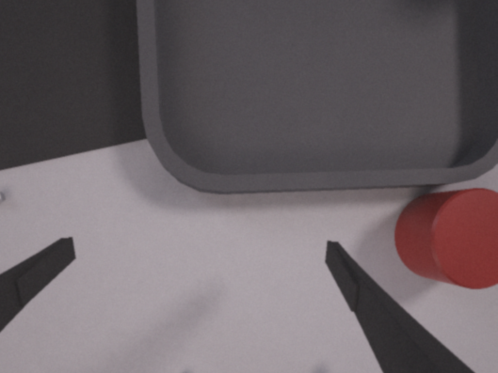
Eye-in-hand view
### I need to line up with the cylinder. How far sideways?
11.3 centimetres right

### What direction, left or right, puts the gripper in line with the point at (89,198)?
Left

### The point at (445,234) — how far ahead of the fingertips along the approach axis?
2.5 centimetres

